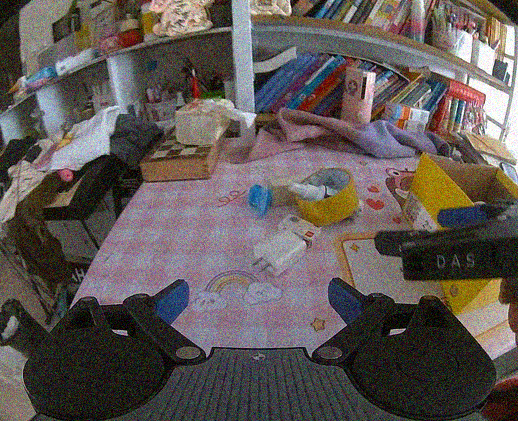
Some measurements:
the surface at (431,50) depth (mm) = 411
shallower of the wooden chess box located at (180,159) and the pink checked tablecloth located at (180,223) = pink checked tablecloth
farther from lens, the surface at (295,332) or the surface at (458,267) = surface at (295,332)
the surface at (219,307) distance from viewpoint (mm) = 258
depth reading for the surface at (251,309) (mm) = 256
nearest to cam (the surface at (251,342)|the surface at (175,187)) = surface at (251,342)
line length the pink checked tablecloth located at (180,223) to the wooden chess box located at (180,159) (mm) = 142
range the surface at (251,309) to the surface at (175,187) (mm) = 293
